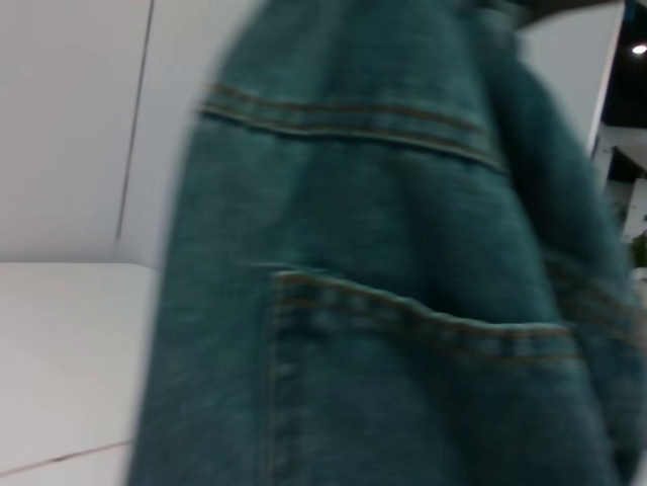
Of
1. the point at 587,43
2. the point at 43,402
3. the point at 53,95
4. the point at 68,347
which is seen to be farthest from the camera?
the point at 53,95

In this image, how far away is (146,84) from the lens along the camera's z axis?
0.997 metres

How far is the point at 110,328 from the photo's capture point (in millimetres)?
667

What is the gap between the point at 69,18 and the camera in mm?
911

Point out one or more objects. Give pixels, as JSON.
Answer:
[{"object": "stitched pocket", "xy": [425, 406]}]

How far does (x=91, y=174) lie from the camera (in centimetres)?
99.1

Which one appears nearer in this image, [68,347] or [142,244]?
[68,347]

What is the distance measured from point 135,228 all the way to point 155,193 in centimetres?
6.9

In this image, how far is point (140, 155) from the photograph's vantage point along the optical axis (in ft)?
3.342

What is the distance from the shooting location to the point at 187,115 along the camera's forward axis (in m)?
0.992

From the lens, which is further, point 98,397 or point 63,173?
point 63,173

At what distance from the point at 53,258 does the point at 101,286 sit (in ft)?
0.568

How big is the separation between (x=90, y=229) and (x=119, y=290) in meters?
0.216

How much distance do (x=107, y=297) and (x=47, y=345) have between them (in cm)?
21.6

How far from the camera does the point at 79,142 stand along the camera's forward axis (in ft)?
3.161

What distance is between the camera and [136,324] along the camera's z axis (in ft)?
2.283

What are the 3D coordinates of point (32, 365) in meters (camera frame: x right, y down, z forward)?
(-0.242, 0.101, 0.530)

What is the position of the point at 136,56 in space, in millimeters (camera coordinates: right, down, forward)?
(-291, -307, 1002)
